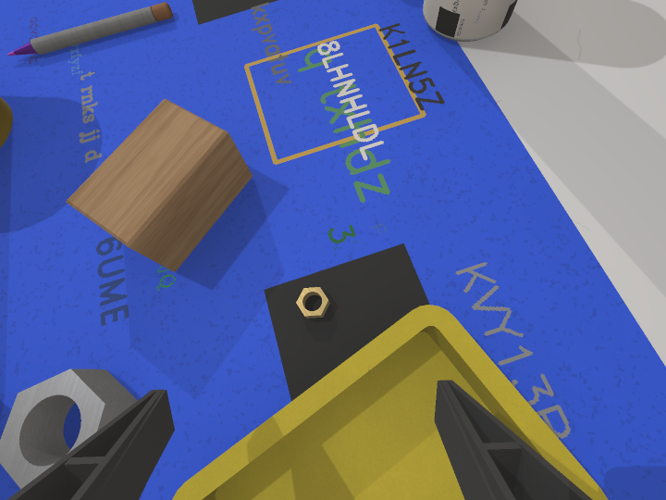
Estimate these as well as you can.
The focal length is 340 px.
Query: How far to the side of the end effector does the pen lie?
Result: 0.149 m left
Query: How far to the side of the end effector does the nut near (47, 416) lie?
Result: 0.111 m left
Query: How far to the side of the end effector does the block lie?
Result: 0.062 m left
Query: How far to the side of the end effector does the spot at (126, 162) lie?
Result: 0.081 m left
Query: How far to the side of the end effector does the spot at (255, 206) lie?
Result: 0.031 m left
